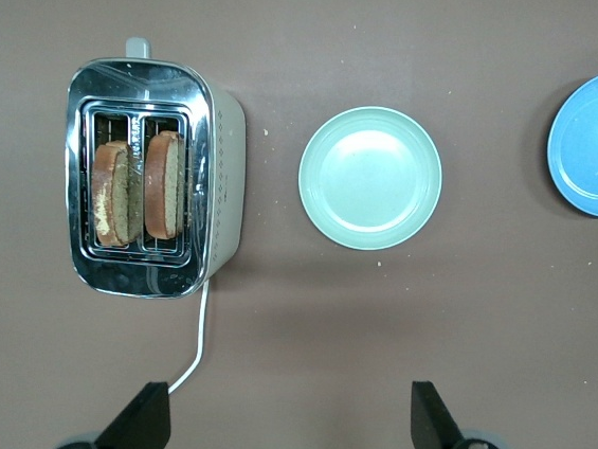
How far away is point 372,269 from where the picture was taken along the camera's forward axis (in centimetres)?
61.1

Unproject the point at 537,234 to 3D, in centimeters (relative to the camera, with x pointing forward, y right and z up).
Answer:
(58.3, 35.0, -1.5)

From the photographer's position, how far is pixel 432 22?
0.56 m

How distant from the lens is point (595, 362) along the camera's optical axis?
1.984 feet

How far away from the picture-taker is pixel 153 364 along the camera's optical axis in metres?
0.66

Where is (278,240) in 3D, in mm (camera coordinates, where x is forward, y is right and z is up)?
(616, -29, -25)

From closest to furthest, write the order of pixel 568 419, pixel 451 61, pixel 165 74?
pixel 165 74, pixel 451 61, pixel 568 419

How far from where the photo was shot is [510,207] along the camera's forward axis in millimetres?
580

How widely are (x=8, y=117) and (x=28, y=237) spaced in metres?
0.18

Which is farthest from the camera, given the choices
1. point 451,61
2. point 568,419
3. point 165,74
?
point 568,419

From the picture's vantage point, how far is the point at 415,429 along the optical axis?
0.14 meters

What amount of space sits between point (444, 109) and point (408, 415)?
476mm

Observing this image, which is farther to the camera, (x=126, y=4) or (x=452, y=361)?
(x=452, y=361)

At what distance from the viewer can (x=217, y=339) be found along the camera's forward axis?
0.65 m

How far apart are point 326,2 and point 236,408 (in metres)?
0.63

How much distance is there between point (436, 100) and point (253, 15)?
10.99 inches

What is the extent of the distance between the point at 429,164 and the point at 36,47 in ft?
1.90

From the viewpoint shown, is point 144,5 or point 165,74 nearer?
point 165,74

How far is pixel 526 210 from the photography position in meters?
0.58

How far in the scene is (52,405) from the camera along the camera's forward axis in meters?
0.69

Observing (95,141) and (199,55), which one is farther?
(199,55)

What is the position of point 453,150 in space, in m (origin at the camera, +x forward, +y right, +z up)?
(0.576, 0.220, 0.105)

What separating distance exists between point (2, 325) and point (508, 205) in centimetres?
80.9
